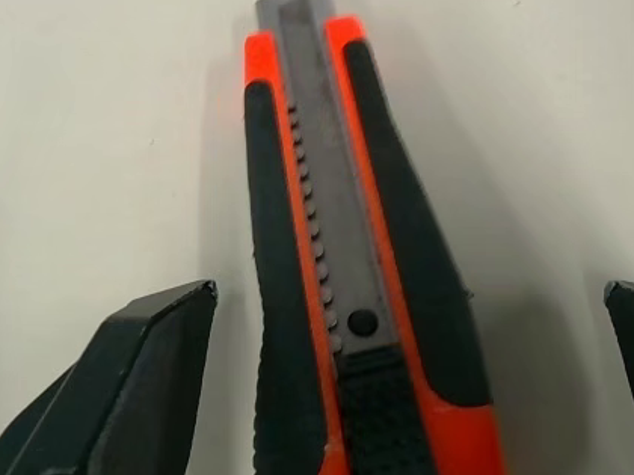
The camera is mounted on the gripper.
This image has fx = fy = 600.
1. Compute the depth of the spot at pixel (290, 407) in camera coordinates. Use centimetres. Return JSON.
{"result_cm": 8.1}
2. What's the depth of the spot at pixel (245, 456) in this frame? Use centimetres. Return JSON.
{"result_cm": 9.7}
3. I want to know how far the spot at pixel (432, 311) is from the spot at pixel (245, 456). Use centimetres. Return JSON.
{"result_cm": 4.0}
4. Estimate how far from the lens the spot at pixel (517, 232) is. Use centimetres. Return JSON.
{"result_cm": 11.2}
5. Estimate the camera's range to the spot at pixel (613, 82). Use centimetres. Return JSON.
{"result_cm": 12.6}
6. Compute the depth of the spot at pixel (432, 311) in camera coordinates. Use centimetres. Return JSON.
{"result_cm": 8.7}
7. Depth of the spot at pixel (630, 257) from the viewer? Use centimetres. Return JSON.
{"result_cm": 10.5}
